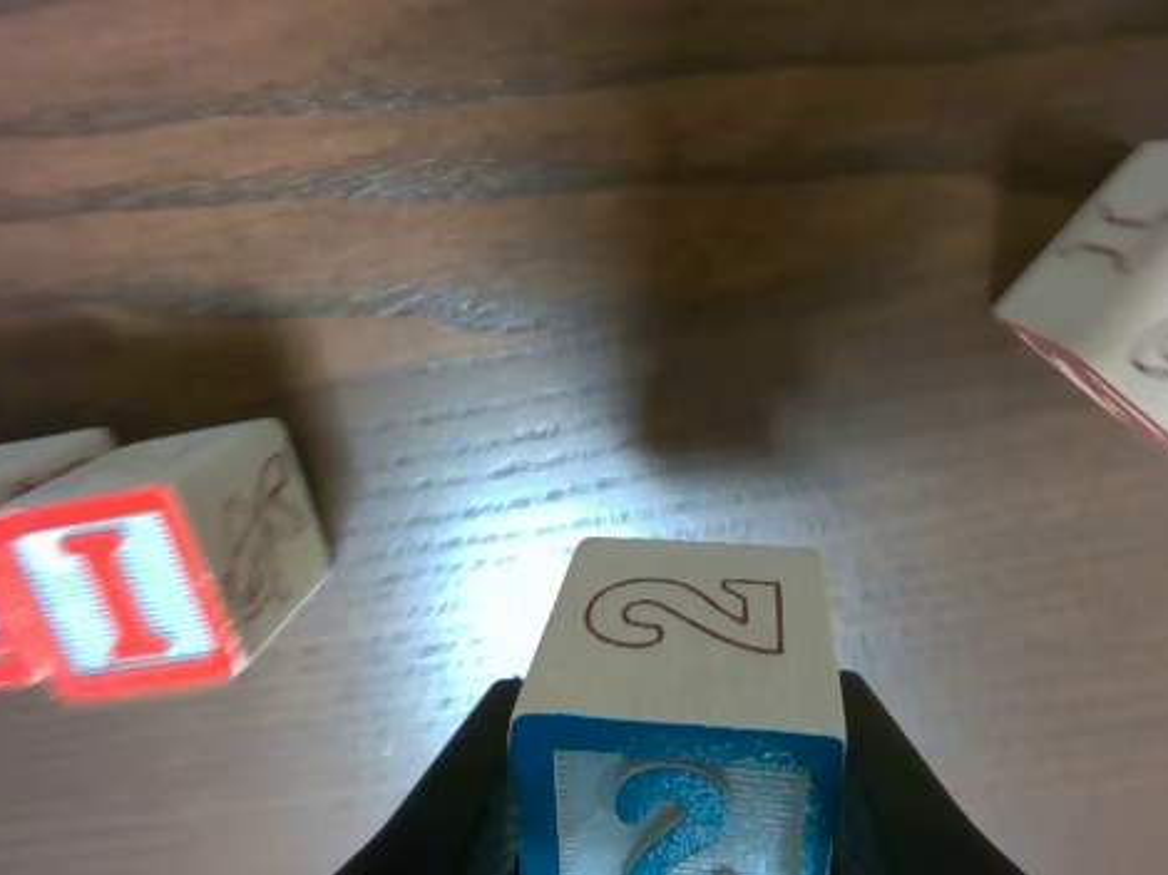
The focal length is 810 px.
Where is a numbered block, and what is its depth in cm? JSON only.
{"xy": [679, 704], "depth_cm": 7.2}
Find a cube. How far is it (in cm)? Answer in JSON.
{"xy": [165, 555], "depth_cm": 10.6}
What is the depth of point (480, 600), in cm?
14.1
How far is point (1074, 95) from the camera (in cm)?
11.2
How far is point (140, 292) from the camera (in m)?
0.126
